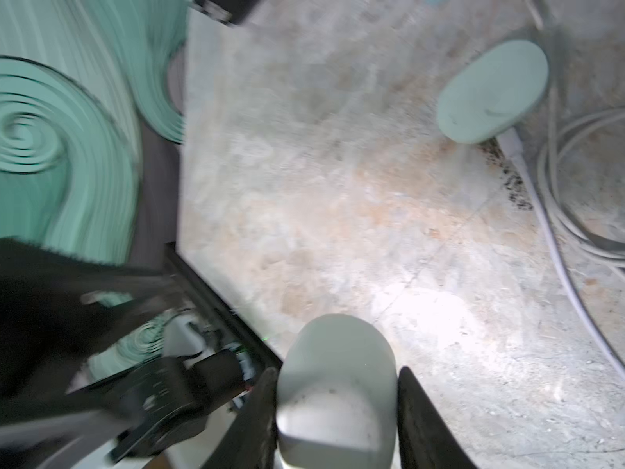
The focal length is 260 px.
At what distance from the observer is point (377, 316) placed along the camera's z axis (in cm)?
24.5

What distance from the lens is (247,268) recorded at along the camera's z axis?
38.3cm

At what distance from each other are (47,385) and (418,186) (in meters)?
0.243

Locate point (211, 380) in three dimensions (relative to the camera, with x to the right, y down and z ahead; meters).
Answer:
(-0.128, 0.175, 0.351)

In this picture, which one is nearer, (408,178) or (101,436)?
(101,436)

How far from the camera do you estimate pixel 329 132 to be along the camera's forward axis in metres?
0.263

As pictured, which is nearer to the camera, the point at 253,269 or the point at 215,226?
the point at 253,269

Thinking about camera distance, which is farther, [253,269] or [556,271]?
[253,269]

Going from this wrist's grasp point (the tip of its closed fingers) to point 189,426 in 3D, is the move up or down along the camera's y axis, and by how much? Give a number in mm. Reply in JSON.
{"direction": "down", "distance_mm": 155}

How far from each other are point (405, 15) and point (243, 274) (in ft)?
1.100

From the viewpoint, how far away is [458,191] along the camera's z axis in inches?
7.33

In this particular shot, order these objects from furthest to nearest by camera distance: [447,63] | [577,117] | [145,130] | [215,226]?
[145,130] → [215,226] → [447,63] → [577,117]

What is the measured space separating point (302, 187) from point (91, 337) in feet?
0.681

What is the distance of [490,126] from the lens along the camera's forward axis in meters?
0.150

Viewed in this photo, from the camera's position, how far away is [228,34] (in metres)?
0.362

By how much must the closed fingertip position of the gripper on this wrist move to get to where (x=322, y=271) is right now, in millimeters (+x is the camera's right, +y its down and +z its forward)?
(4, -13, 191)

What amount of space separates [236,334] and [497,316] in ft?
1.150

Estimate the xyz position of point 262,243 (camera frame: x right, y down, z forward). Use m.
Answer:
(-0.064, 0.011, 0.355)

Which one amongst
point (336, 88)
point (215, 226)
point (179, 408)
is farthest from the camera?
point (215, 226)

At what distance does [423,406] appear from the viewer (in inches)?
2.83

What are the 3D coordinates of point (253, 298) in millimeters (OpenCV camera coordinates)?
(-81, 84, 381)

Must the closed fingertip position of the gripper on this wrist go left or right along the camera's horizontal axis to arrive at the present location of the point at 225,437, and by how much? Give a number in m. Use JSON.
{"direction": "left", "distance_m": 0.030}

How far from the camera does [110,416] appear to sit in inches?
3.42

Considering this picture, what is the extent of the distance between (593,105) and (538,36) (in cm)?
5.1

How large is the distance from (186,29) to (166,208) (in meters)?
0.292

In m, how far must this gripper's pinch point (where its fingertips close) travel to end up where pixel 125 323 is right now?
0.112

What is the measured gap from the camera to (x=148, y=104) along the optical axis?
18.05 inches
